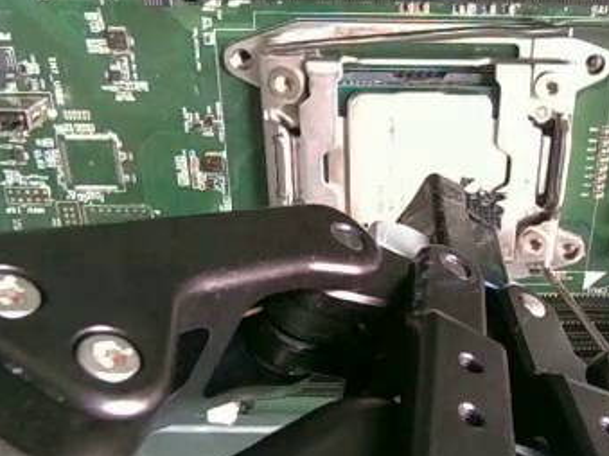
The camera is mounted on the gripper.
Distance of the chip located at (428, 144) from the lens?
about 19.0 centimetres
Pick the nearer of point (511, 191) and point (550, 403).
point (550, 403)
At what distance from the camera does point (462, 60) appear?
about 18.5 centimetres
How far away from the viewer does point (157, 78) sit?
about 20.0 centimetres
